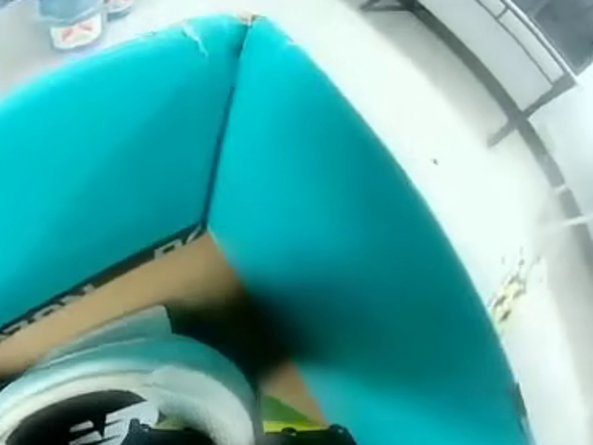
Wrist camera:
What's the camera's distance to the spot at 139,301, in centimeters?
17.8 cm
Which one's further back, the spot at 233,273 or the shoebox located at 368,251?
the spot at 233,273
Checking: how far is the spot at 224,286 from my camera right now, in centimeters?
19.7 cm
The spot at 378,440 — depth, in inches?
5.6 in
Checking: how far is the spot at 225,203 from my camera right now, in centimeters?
16.0 cm
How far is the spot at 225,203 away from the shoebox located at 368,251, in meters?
0.085 m
